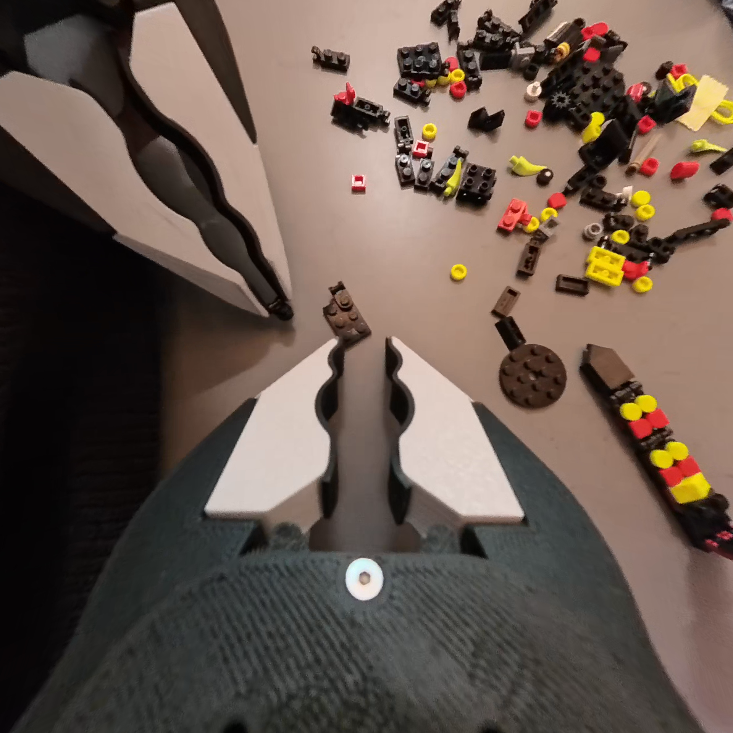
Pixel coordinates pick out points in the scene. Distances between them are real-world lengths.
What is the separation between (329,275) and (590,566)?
0.153 metres

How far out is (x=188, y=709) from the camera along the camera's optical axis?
0.124 feet

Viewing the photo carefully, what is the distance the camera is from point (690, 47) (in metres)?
0.179

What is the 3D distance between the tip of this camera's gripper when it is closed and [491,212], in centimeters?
10.0

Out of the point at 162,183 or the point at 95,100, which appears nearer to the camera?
the point at 95,100

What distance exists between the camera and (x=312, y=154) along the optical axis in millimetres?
177

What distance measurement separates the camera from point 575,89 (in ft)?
0.563

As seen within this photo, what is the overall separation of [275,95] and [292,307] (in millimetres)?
131

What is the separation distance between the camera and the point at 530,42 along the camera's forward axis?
0.183 metres

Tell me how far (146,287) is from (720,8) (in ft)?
1.204

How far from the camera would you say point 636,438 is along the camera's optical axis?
0.144 metres

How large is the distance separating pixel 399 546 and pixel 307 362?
0.101 m

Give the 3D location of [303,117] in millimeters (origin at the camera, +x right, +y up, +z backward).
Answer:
(-37, 146, -180)

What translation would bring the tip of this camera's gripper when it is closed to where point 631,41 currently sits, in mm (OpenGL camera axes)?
(155, 176, -28)

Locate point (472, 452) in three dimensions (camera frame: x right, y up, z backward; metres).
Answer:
(0.027, -0.022, -0.077)

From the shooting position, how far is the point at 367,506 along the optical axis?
0.492 feet

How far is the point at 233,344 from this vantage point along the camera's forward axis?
16.3cm

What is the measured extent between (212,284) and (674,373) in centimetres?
22.5

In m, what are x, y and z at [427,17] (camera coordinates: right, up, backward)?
(0.037, 0.211, -0.186)

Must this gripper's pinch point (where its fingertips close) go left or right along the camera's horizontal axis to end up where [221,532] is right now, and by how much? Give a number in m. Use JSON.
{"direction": "left", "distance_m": 0.028}

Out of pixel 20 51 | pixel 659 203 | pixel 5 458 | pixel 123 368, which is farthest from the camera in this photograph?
pixel 659 203

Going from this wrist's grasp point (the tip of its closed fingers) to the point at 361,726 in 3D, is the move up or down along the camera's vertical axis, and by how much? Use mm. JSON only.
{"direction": "down", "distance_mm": 58}

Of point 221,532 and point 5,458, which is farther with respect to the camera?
point 5,458

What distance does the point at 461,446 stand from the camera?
3.09 inches

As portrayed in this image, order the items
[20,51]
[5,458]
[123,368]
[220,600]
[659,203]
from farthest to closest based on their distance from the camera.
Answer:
[659,203] → [123,368] → [5,458] → [20,51] → [220,600]

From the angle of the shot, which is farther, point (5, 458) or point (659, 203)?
point (659, 203)

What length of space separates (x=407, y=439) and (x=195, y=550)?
2.00 inches
